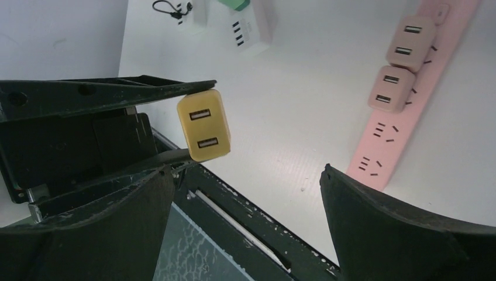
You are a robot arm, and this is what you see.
Moving straight from the camera at a steady speed, which of the yellow plug or the pink power strip would be reached sooner?
the yellow plug

Would pushing the pink power strip away from the yellow plug send it rightward in this image?
yes

If the gripper always grabs whichever remaining object is closest to the camera, would it grab the pink power strip earlier than the yellow plug?
no

A puck slides from the pink power strip horizontally toward the left border of the image. Will it go over the image's central vertical line?
yes

